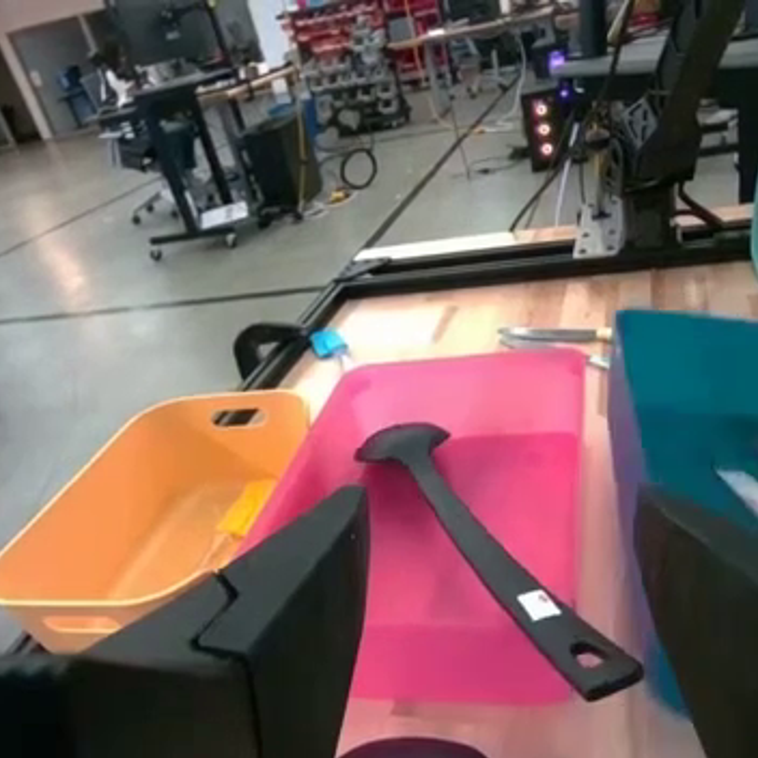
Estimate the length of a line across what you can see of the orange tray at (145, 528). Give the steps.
Real size ≈ 22.1 cm
Edges: (32, 636), (277, 391)
Apparent size = √((277 - 32)² + (636 - 391)²) = 346 px
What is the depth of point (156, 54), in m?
3.672
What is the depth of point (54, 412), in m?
2.591
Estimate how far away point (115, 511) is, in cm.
47.8
